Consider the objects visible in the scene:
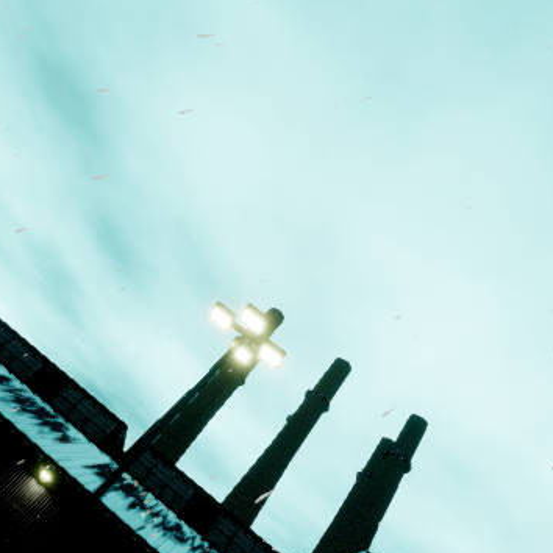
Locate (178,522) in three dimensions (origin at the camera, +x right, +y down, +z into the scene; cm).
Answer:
(-477, 1210, 2393)

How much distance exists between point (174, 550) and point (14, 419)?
27.6ft

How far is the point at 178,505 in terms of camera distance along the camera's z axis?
27824 mm

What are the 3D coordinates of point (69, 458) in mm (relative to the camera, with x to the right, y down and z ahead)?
(-8718, 7755, 20856)

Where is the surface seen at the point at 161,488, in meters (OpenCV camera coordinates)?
(-6.57, 12.22, 28.14)

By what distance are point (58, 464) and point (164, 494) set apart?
34.2 feet

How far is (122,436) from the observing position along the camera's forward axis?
30.0 m

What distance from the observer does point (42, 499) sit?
23.7 meters

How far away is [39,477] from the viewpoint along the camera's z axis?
24197 mm

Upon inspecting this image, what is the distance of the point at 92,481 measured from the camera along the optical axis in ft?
66.5

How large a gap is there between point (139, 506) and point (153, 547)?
3.63 m

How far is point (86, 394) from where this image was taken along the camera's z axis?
30.1 metres

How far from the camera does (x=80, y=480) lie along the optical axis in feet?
63.4

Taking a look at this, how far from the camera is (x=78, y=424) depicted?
29144 millimetres

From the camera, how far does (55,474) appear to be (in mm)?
24439
